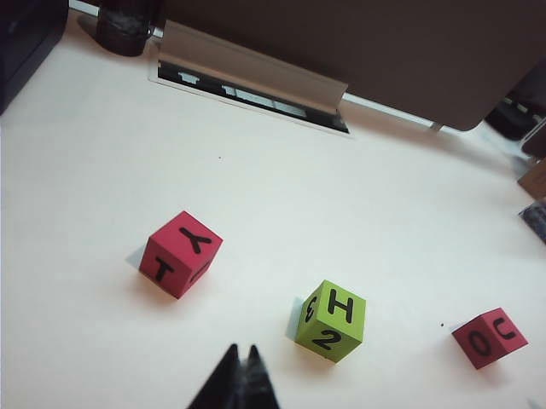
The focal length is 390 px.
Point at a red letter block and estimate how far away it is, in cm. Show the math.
Position in the image: (490, 336)
Edge pixels: (465, 353), (512, 323)
Size in the image = √((512 - 465)² + (353 - 323)²) = 56 px
Actual size ≈ 6.8 cm
Depth = focal length · actual size / size in the image = 390 · 6.8 / 56 = 47.4 cm
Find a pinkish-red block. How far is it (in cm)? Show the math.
Position in the image: (181, 250)
Edge pixels: (156, 282), (201, 223)
Size in the image = √((201 - 156)² + (282 - 223)²) = 74 px
Actual size ≈ 7.0 cm
Depth = focal length · actual size / size in the image = 390 · 7.0 / 74 = 36.9 cm
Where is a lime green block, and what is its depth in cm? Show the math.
Position in the image: (330, 327)
Edge pixels: (317, 353), (348, 291)
Size in the image = √((348 - 317)² + (353 - 291)²) = 69 px
Actual size ≈ 6.9 cm
Depth = focal length · actual size / size in the image = 390 · 6.9 / 69 = 39.0 cm
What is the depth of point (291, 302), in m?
0.427
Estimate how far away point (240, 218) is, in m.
0.482
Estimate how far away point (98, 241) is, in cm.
37.8
